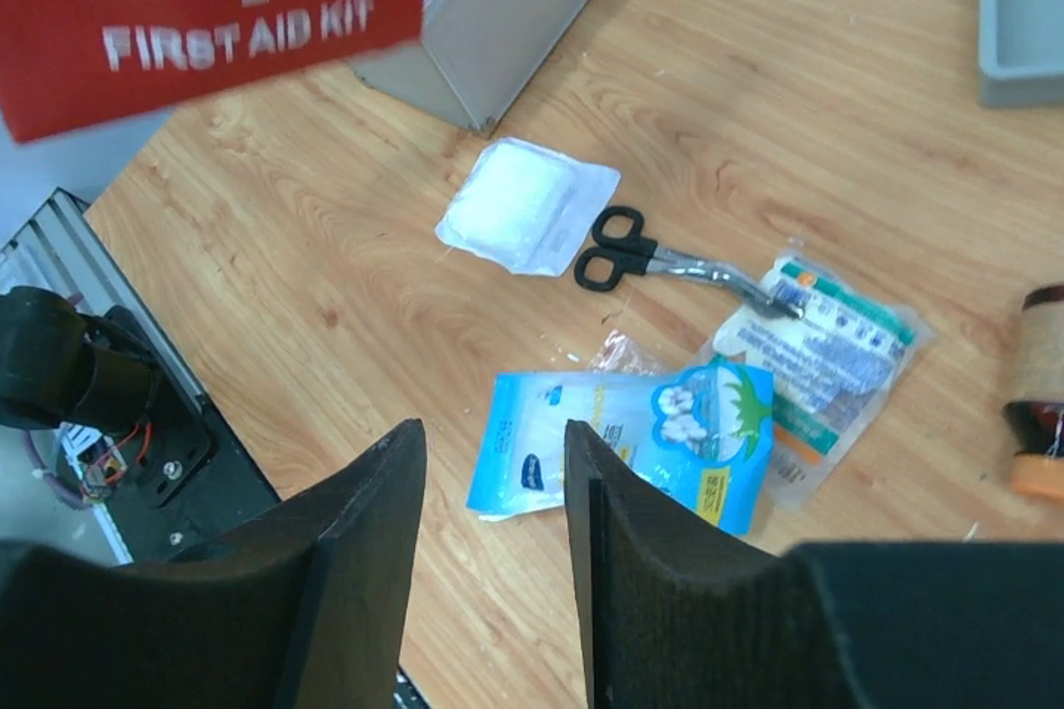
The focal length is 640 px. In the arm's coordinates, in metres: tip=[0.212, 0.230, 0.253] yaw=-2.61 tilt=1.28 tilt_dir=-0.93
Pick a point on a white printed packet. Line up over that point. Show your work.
White printed packet: at (835, 355)
Where the gripper would land: (649, 538)
Offset right in the image ≈ 0.108 m
Offset up in the image ≈ 0.089 m
Image right, in the arm's axes = (cos(yaw), sin(yaw)) = (cos(-2.61), sin(-2.61)) = (-0.862, -0.507)
Image up, in the arm's axes = (-sin(yaw), cos(yaw)) = (0.507, -0.862)
Move = offset right * image right + offset up * image up = 0.108 * (-0.862, -0.507) + 0.089 * (0.507, -0.862) = (-0.048, -0.131) m
Target = tip + move = (0.212, 0.230) + (-0.048, -0.131) = (0.164, 0.099) m
Distance to move = sqrt((-0.048)^2 + (-0.131)^2) = 0.140 m
Lined up to begin with (within 0.02 m)? 0.140 >= 0.02, so no
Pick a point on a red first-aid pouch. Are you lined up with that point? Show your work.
Red first-aid pouch: at (87, 62)
Where the gripper would land: (649, 538)
Offset right in the image ≈ -0.159 m
Offset up in the image ≈ 0.152 m
Image right, in the arm's axes = (cos(yaw), sin(yaw)) = (cos(-2.61), sin(-2.61)) = (-0.862, -0.507)
Image up, in the arm's axes = (-sin(yaw), cos(yaw)) = (0.507, -0.862)
Move = offset right * image right + offset up * image up = -0.159 * (-0.862, -0.507) + 0.152 * (0.507, -0.862) = (0.214, -0.050) m
Target = tip + move = (0.212, 0.230) + (0.214, -0.050) = (0.426, 0.180) m
Distance to move = sqrt(0.214^2 + (-0.050)^2) = 0.220 m
Lined up (within 0.02 m)? 0.220 >= 0.02, so no
